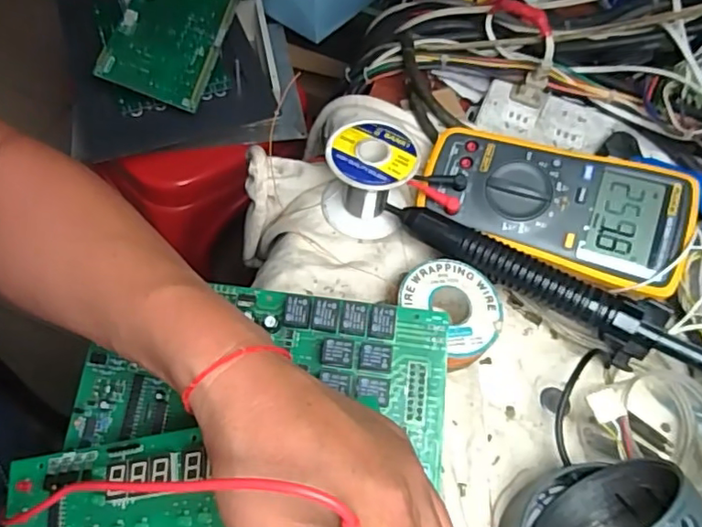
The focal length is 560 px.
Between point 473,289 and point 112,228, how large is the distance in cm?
23.7

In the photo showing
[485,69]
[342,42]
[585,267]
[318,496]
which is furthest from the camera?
[342,42]

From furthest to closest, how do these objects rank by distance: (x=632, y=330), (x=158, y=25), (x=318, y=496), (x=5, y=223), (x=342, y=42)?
(x=342, y=42) → (x=158, y=25) → (x=632, y=330) → (x=5, y=223) → (x=318, y=496)

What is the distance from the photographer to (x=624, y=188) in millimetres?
421

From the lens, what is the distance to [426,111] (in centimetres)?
49.0

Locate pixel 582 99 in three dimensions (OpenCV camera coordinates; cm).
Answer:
(20.4, -14.8, 52.5)

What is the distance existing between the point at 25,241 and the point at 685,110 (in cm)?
50.6

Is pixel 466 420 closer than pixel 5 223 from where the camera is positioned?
No

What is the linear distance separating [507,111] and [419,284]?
213mm

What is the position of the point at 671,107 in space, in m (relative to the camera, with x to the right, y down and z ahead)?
(0.261, -0.131, 0.495)

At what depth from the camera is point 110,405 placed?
349 mm

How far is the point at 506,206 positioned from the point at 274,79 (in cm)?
39.8

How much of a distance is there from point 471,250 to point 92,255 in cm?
25.0

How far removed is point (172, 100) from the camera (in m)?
0.604

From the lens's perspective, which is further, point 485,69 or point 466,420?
point 485,69

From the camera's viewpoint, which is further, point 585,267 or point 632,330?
point 585,267

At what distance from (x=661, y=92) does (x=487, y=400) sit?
30.3 centimetres

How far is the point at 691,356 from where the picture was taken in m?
0.371

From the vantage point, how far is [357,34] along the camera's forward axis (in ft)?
2.788

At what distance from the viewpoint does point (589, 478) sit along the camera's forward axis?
34.8cm

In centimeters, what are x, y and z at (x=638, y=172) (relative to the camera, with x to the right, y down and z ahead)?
(19.8, -6.5, 42.1)

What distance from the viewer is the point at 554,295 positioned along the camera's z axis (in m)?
0.389

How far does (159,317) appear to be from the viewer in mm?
256
